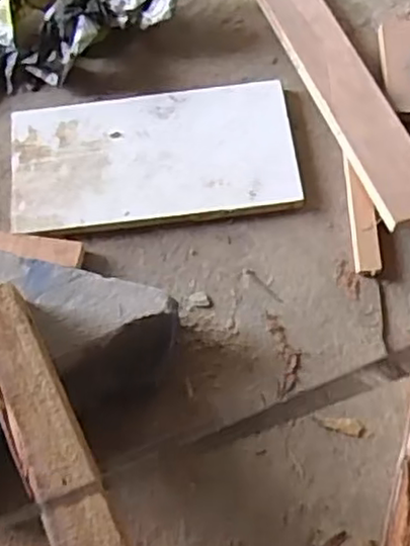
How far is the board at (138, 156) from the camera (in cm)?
65.8
